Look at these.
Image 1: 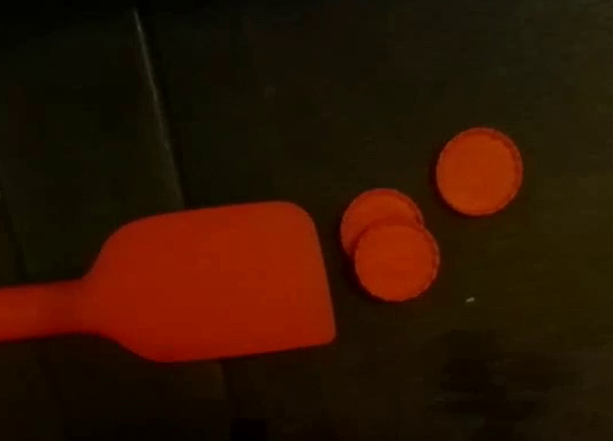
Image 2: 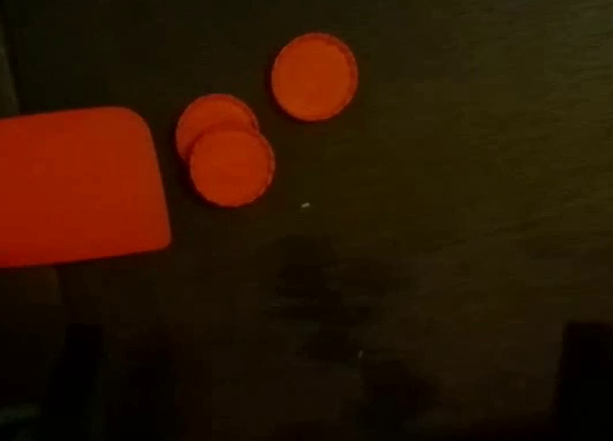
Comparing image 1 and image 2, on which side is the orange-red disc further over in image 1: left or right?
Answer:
Right
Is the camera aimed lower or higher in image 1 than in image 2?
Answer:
Higher
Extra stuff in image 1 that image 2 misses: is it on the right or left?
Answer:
Left
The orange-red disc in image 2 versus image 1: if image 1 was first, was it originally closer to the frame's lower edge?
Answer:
Yes
